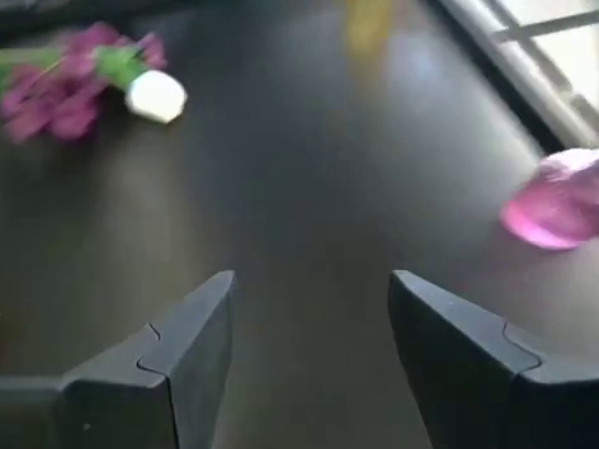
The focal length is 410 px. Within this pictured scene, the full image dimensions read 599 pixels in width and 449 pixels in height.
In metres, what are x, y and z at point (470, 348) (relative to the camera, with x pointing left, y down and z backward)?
(-0.030, 0.021, -0.073)

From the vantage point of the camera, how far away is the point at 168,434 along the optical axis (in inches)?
2.19

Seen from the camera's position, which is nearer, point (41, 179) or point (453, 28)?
point (41, 179)

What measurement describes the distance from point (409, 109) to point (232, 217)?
197mm

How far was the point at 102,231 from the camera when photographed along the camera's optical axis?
0.313 m

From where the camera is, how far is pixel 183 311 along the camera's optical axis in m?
0.079

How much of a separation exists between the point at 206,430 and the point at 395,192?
0.294 metres

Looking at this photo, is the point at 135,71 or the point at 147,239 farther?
the point at 135,71

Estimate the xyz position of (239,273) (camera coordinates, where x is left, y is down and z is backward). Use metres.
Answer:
(0.045, 0.036, -0.305)

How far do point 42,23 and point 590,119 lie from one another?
54.3cm

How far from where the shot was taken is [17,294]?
0.937 feet

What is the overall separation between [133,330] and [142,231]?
0.251 ft

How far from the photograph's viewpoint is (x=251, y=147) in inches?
14.11

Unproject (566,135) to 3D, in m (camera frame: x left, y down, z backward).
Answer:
(-0.233, -0.078, -0.367)

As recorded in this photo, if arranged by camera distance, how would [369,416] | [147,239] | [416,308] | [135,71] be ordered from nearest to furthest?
[416,308] → [369,416] → [147,239] → [135,71]

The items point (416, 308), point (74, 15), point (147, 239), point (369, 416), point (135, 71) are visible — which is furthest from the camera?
point (74, 15)

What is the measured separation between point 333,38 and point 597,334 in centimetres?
35.0

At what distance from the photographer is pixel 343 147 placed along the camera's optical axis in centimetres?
36.4

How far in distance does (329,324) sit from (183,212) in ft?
0.467

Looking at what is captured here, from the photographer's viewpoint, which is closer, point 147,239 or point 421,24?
point 147,239

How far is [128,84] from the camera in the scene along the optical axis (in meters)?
0.358

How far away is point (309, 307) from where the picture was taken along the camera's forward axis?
0.972 ft

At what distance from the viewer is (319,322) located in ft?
0.958
